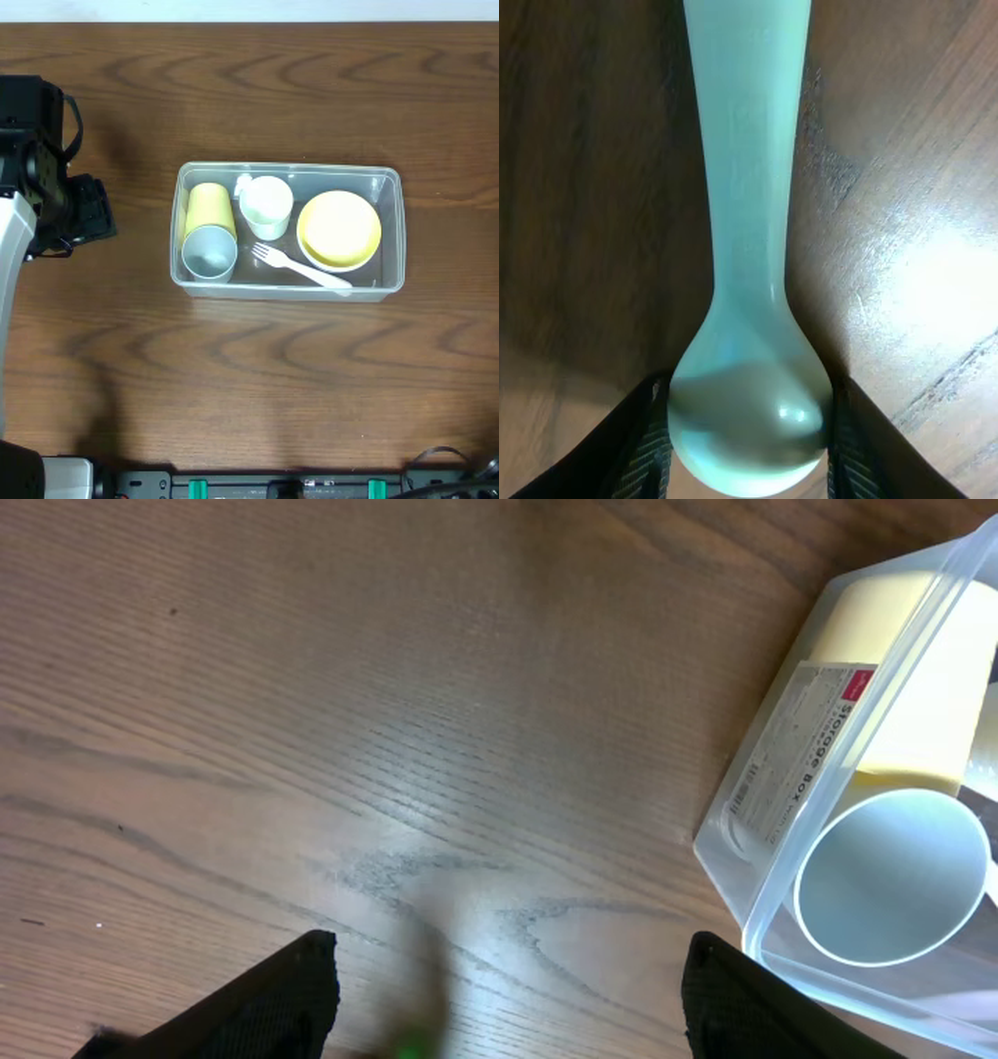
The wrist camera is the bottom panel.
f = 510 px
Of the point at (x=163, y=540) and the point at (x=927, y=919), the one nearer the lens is the point at (x=927, y=919).
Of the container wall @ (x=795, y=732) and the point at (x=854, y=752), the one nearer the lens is the point at (x=854, y=752).
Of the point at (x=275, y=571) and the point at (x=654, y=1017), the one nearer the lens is the point at (x=275, y=571).
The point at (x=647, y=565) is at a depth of 0.247 m.
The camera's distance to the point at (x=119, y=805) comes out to 0.284 m.
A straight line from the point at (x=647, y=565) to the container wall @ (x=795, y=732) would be 0.106 m long.
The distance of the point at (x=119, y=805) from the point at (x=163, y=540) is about 0.147 m.
